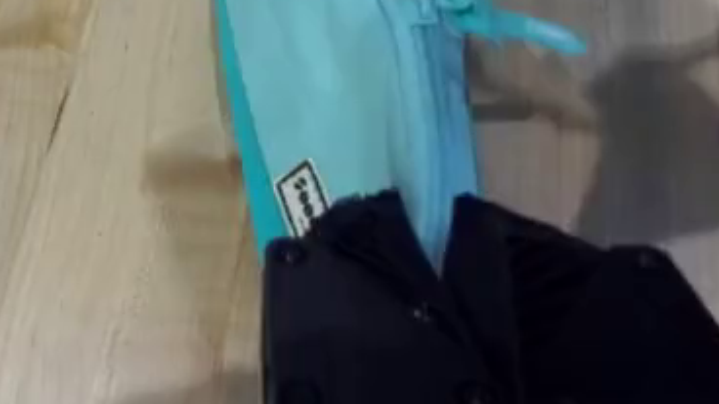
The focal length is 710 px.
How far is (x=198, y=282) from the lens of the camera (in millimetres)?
274

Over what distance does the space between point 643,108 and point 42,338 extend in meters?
0.255

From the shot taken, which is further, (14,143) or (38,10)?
(38,10)

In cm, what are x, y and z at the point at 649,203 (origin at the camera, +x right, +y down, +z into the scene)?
(10.8, 0.0, 29.0)

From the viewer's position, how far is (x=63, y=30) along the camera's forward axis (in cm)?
31.2

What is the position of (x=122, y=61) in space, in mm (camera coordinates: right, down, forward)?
(-107, -63, 307)

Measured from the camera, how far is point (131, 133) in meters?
0.295

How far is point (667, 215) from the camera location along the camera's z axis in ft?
0.946

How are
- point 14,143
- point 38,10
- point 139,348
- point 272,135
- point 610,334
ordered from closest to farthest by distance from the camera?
point 610,334 → point 272,135 → point 139,348 → point 14,143 → point 38,10

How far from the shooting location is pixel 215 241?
0.918ft

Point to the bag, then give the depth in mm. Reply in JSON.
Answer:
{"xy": [346, 32], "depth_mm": 210}

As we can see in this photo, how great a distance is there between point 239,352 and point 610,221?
0.148 meters

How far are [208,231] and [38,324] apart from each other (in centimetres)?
7.6

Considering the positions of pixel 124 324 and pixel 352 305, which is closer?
pixel 352 305

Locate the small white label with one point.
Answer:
[299,205]

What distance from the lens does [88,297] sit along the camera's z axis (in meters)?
0.271

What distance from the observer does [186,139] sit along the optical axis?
0.294m

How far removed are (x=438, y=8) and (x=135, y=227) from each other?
0.152 metres

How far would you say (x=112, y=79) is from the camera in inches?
11.95
